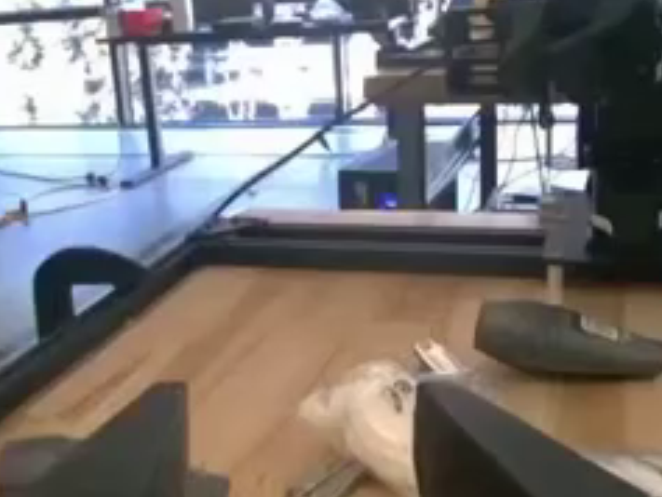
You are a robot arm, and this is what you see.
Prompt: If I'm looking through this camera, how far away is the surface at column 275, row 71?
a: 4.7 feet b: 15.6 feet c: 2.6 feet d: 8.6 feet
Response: b

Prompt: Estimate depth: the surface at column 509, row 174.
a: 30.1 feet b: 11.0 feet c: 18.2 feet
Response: b

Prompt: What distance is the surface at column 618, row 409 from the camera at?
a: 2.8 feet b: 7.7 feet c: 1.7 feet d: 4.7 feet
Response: c

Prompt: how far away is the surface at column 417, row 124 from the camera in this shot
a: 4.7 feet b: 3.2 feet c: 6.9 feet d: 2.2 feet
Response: c

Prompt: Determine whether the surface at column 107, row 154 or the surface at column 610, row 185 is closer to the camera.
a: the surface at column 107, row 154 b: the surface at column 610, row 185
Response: b

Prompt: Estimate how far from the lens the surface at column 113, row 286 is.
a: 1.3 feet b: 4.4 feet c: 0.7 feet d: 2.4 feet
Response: d

